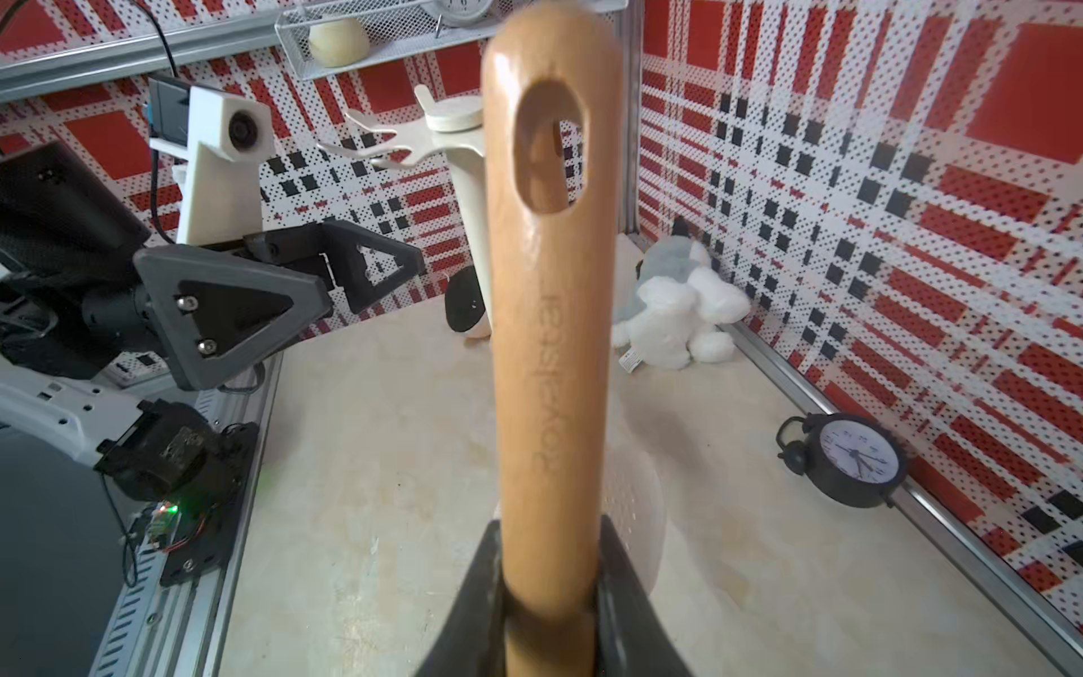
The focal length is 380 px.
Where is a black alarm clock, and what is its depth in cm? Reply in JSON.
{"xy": [848, 455], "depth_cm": 41.4}
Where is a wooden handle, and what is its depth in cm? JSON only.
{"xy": [550, 71], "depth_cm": 4.9}
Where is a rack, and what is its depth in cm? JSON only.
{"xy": [400, 26], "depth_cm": 48.9}
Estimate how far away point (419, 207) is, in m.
0.701
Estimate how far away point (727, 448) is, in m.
0.471
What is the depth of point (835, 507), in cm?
41.1
